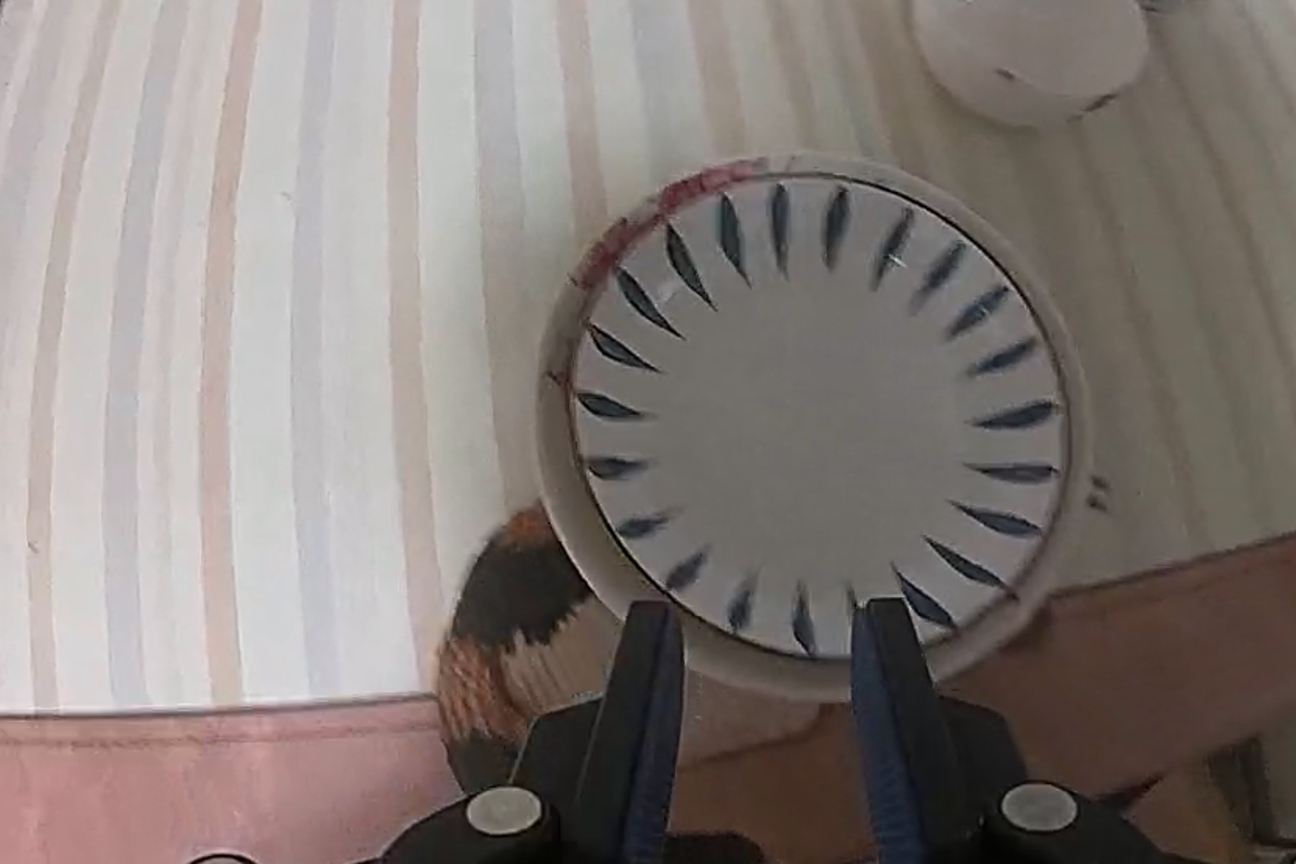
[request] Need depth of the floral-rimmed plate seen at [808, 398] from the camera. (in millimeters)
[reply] The depth is 355 millimeters.
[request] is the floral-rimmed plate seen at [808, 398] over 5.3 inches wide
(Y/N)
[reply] Y
